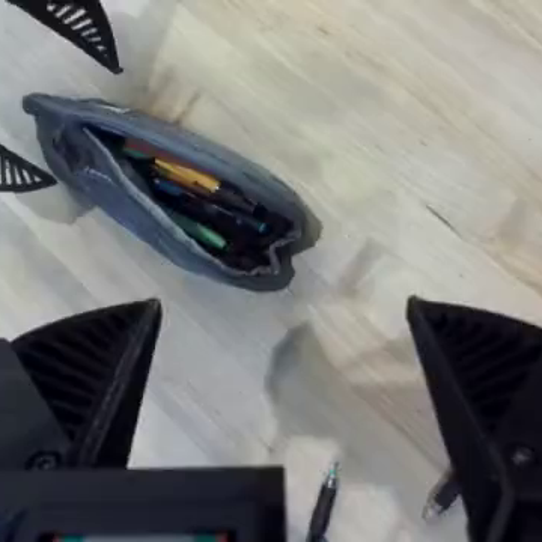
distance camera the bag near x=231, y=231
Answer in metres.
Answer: 0.395 metres.
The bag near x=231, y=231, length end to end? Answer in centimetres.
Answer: 22.2 centimetres.
